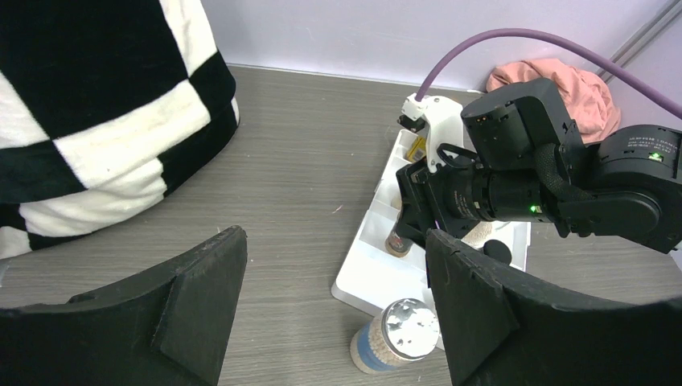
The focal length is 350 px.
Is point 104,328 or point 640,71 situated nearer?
point 104,328

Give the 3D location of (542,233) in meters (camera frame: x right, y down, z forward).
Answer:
(0.374, 0.071, 0.640)

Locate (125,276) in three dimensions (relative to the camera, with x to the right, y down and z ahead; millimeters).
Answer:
(-277, 105, 445)

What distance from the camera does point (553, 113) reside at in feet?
0.828

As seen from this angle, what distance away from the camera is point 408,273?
0.533 meters

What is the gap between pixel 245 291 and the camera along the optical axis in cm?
46.8

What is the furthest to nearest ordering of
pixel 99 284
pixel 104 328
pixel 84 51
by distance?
pixel 99 284 > pixel 84 51 > pixel 104 328

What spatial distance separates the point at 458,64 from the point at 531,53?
0.169 metres

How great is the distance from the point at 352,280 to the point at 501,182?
274mm

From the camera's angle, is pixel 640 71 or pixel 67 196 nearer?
pixel 67 196

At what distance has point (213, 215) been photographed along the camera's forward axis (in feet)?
1.694

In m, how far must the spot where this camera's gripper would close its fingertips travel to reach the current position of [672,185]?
0.222

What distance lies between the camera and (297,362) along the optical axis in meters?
0.436

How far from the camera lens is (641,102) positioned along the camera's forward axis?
0.774m

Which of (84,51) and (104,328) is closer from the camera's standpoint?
(104,328)

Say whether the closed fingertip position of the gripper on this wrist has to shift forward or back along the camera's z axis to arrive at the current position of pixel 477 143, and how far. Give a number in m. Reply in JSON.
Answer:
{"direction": "forward", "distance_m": 0.138}

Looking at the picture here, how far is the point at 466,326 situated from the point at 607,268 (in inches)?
27.65

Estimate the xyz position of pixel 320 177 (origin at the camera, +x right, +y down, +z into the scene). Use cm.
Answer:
(-3.5, -3.1, 59.7)

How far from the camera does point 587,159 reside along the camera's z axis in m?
0.271

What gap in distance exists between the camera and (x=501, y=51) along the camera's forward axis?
77.4 centimetres

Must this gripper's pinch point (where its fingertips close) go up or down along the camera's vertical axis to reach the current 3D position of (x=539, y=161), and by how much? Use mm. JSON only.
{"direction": "up", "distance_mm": 44}

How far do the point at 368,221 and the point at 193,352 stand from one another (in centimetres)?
47.7

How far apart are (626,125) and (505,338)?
989 mm

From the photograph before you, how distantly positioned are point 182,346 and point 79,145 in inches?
13.22

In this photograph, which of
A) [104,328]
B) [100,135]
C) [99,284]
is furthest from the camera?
[99,284]

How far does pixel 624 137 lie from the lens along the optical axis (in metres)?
0.253

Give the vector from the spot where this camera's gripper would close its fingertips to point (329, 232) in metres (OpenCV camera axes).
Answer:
(-0.015, 0.040, 0.396)
